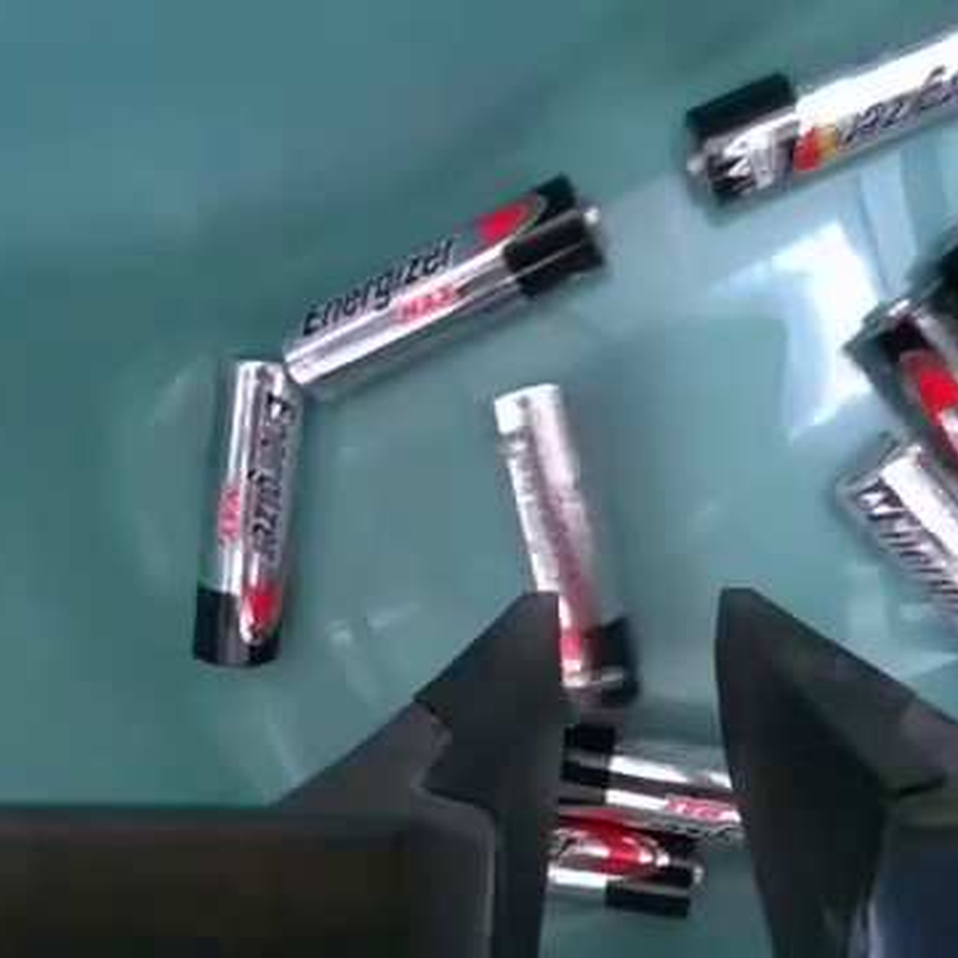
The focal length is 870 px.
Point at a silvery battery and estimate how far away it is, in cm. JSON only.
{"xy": [533, 435], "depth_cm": 13.0}
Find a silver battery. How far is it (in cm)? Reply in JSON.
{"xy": [256, 437], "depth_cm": 13.4}
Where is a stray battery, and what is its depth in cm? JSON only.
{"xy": [522, 251], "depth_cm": 12.2}
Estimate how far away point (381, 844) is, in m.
0.04
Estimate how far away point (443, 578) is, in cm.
14.3
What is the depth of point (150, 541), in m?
0.15
